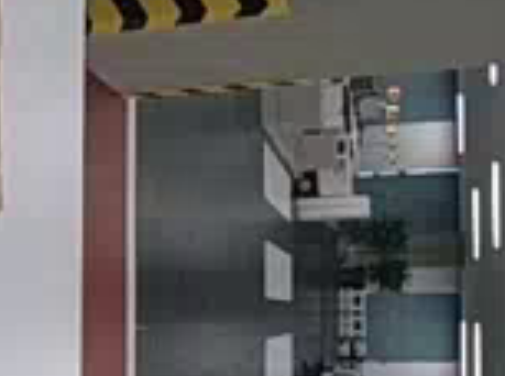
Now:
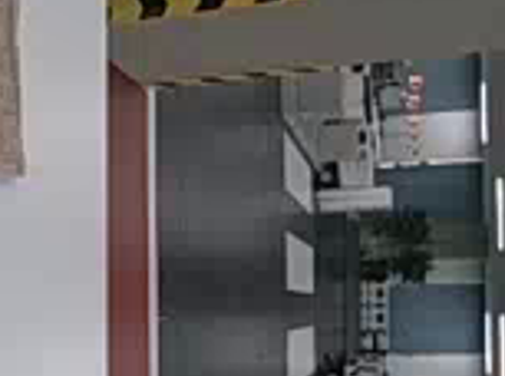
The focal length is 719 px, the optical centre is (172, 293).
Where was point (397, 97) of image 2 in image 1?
[376, 107]
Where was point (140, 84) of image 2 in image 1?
[121, 94]
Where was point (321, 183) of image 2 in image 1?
[300, 191]
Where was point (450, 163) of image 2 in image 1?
[427, 172]
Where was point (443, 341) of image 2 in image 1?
[419, 349]
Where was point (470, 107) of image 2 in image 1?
[447, 117]
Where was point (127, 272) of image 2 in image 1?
[105, 280]
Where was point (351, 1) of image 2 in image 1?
[329, 18]
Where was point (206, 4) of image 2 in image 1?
[186, 18]
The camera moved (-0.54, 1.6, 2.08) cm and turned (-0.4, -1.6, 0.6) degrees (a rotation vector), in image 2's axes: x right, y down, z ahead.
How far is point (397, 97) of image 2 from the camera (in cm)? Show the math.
In image 1: (376, 107)
Lens distortion: small
With the camera's turn undone = (376, 107) rotated by (0.4, 1.6, -0.6) degrees = (396, 98)
Parallax in x = 396 − 397 = -1 px, too small to triangulate
Estimated depth ≈ 975.2 cm
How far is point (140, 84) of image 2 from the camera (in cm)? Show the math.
In image 1: (121, 94)
Lens distortion: small
With the camera's turn undone = (121, 94) rotated by (0.4, 1.6, -0.6) degrees = (139, 89)
Parallax in y = 89 − 84 = 5 px, too small to triangulate
Estimated depth ≈ 303.1 cm
